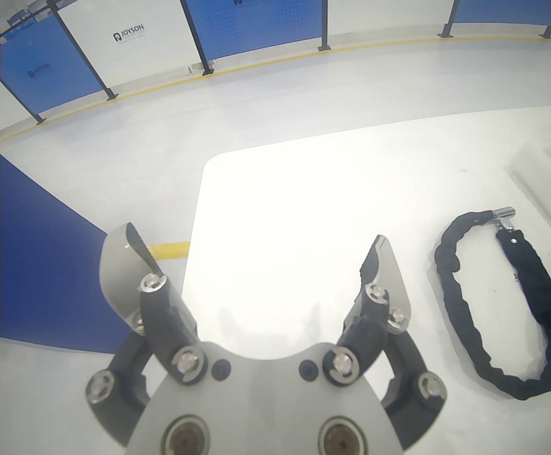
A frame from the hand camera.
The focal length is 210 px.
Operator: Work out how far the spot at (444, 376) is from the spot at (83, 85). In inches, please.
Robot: They're about 173.6 in apart.
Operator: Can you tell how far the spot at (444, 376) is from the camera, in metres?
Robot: It's about 0.206 m away.
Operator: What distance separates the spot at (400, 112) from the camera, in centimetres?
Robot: Looks like 156.0 cm.
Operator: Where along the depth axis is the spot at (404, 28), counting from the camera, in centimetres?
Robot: The depth is 228.5 cm.
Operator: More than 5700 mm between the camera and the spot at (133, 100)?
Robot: no
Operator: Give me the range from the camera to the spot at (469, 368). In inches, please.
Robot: Around 8.1 in.
